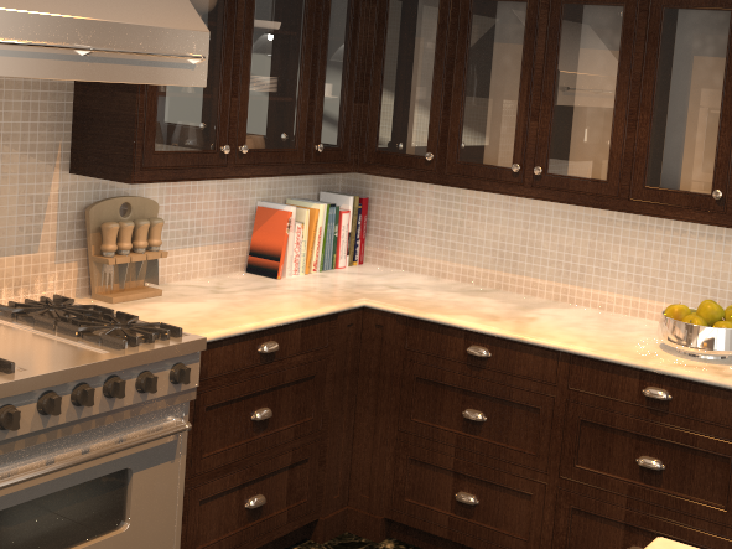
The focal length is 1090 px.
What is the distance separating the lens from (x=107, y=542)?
10.8ft

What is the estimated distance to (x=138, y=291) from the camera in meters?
3.89

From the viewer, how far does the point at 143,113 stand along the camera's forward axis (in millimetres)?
3527

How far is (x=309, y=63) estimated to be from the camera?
13.6 ft

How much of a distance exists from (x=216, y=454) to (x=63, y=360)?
0.75 m

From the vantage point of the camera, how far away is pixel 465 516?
4025 mm

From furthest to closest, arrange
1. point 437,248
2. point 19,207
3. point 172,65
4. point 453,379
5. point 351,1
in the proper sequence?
1. point 437,248
2. point 351,1
3. point 453,379
4. point 19,207
5. point 172,65

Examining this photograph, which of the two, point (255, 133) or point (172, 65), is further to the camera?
point (255, 133)

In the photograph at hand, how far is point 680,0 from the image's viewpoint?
11.9ft

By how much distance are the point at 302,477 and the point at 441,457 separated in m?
0.51

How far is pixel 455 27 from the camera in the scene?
164 inches

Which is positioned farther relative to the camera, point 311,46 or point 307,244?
point 307,244

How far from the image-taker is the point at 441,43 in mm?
4204

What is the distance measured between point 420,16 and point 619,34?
0.85 meters

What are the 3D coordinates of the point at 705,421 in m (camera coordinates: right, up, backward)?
(1.07, -0.47, -3.44)

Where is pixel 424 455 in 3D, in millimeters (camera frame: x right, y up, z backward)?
(217, -661, -4089)

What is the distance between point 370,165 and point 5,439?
2.01 m

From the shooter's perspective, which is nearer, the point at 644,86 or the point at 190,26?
the point at 190,26

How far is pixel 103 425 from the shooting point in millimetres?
3198

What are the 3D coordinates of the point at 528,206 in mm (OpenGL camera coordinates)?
(658, 276, -4396)

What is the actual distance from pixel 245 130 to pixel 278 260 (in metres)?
0.66

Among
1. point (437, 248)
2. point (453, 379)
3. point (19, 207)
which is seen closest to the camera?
point (19, 207)

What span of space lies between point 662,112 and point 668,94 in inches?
2.5
